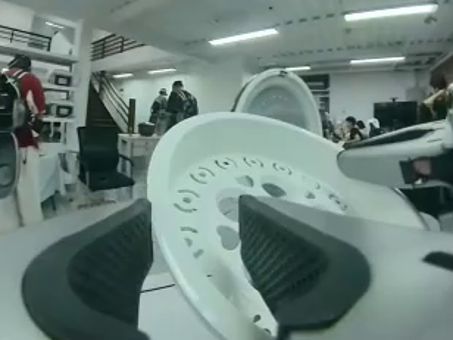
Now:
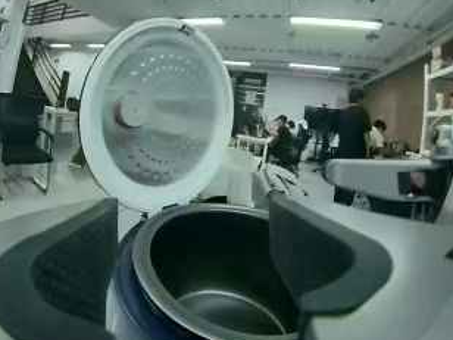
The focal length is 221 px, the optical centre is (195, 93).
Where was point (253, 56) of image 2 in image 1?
[312, 59]
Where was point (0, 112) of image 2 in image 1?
[81, 144]
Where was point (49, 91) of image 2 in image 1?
[118, 119]
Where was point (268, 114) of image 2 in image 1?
[336, 116]
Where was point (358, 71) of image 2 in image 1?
[423, 57]
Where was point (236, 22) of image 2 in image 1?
[289, 29]
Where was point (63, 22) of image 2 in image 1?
[123, 54]
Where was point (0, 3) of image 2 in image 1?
[66, 46]
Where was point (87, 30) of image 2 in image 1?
[147, 58]
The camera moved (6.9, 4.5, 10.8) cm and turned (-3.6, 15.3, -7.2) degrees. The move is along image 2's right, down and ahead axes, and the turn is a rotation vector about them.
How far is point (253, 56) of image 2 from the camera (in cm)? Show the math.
In image 1: (312, 59)
Lens distortion: too large to triangulate
Estimated depth ~ 533.4 cm
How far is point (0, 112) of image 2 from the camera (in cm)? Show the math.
In image 1: (81, 144)
Lens distortion: too large to triangulate
Estimated depth ~ 181.8 cm
